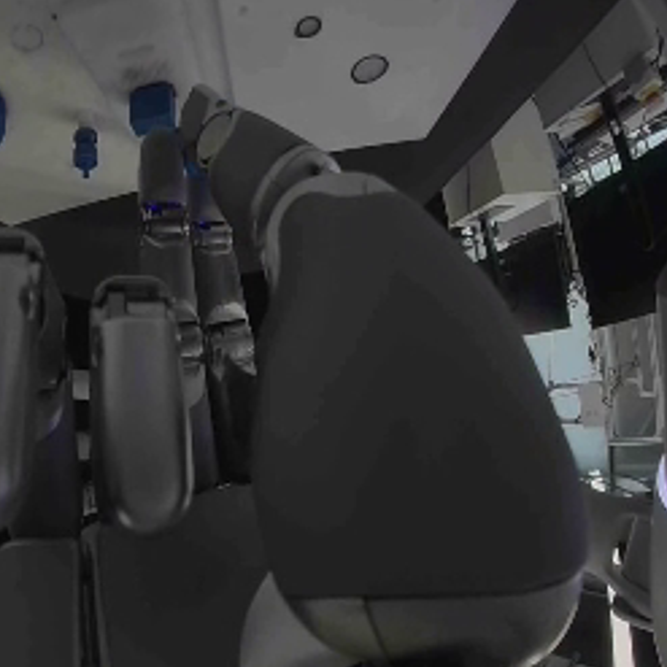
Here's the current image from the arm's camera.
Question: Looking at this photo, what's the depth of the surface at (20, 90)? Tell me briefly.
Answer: The distance from the camera to the surface at (20, 90) is 4.6 in.

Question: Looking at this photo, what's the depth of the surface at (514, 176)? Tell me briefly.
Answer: The distance from the camera to the surface at (514, 176) is 54.9 in.

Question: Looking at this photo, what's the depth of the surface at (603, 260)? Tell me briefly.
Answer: The distance from the camera to the surface at (603, 260) is 40.0 in.

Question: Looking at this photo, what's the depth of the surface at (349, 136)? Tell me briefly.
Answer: The distance from the camera to the surface at (349, 136) is 10.2 in.

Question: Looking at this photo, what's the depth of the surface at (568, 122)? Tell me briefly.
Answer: The distance from the camera to the surface at (568, 122) is 37.3 in.

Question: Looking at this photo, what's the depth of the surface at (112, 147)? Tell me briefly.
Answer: The distance from the camera to the surface at (112, 147) is 7.5 in.

